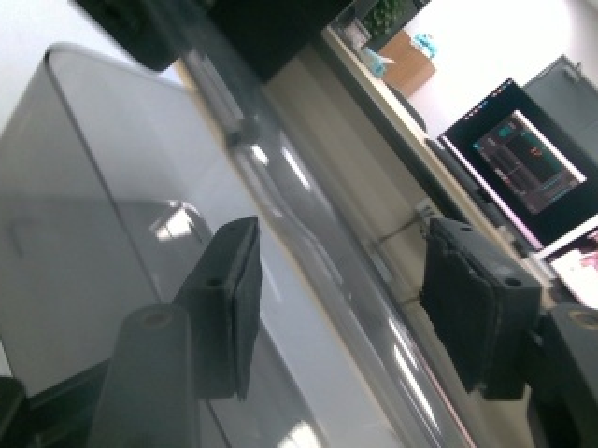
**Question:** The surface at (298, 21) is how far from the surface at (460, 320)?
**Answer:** 1.29 m

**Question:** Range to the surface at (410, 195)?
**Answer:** 1.39 m

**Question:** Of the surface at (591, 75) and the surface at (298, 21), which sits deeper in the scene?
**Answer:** the surface at (591, 75)

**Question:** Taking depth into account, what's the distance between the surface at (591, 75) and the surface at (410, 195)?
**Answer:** 3.08 m

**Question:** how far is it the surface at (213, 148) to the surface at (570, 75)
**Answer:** 4.13 m

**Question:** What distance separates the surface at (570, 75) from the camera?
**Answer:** 3.42 m

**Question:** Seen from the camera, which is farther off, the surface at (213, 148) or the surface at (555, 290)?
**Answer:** the surface at (555, 290)

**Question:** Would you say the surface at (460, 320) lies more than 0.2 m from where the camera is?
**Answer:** no

